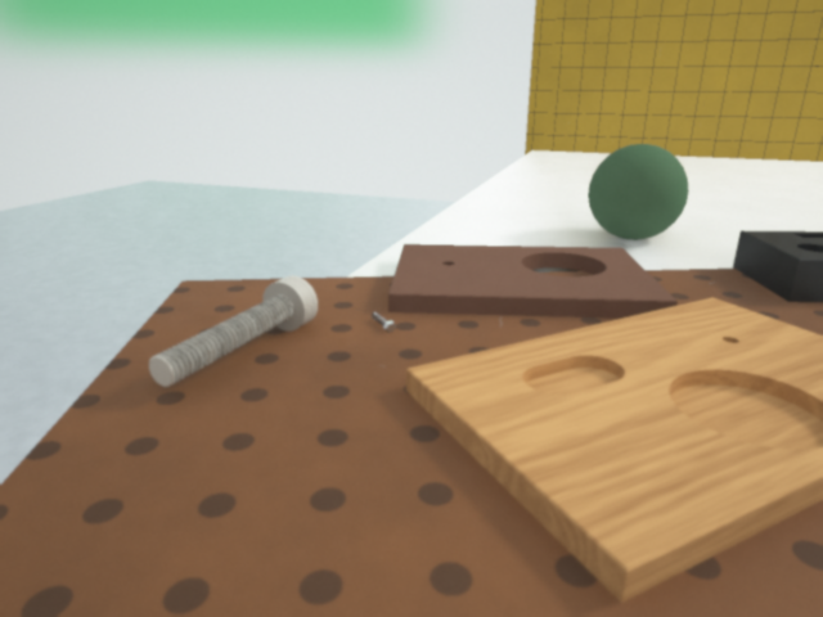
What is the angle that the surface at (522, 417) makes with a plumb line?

Around 90 degrees.

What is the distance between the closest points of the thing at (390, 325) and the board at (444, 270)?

Around 1 cm.

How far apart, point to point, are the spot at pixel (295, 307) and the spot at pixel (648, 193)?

Around 25 cm.

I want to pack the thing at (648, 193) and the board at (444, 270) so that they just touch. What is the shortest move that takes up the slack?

Around 5 cm.

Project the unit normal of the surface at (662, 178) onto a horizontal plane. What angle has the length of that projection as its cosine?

Around 26 degrees.

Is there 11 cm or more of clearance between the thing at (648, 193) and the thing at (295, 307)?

Yep.

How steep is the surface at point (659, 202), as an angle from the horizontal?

Around 89 degrees.

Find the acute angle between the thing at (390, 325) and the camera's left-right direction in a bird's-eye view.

Around 59 degrees.

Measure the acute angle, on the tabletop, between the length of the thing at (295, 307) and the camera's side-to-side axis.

Around 64 degrees.

